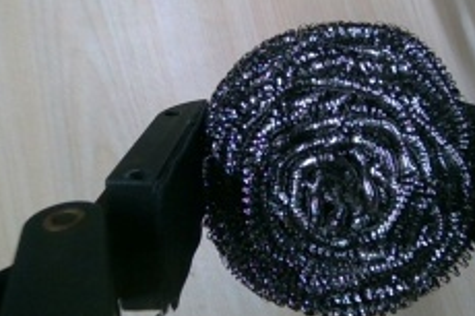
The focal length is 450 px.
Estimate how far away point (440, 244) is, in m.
0.07
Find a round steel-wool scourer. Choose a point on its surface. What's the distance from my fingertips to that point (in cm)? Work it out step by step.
Where the fingertips would meet: pixel (321, 125), depth ≈ 11.2 cm
Round steel-wool scourer: pixel (339, 124), depth ≈ 6.9 cm
Forward = object depth - fingertip depth = 6.9 - 11.2 = -4.3 cm
Right of the fingertips ≈ -0.1 cm
Down from the fingertips ≈ -0.3 cm
Total distance = √(forward² + right² + down²) = √((-4.3)² + (-0.1)² + (-0.3)²) = 4.3 cm
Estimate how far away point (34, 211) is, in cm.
19.0
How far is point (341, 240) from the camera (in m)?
0.07
